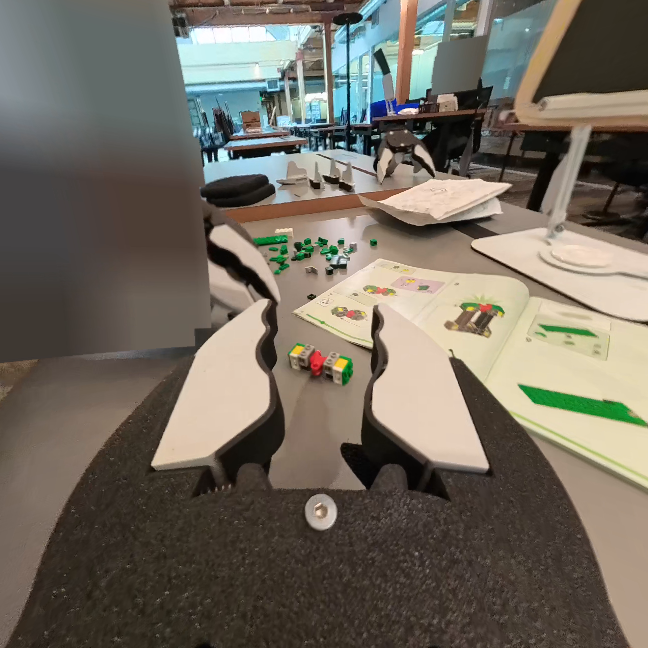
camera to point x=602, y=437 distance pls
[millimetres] Around 168 mm.
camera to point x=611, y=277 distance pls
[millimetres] Around 310 mm.
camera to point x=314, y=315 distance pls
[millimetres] Around 296 mm.
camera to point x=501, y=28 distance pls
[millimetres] Around 4027 mm.
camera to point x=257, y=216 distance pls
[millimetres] Around 604 mm.
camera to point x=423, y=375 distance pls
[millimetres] Around 84 mm.
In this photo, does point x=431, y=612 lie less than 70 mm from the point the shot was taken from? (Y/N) Y.
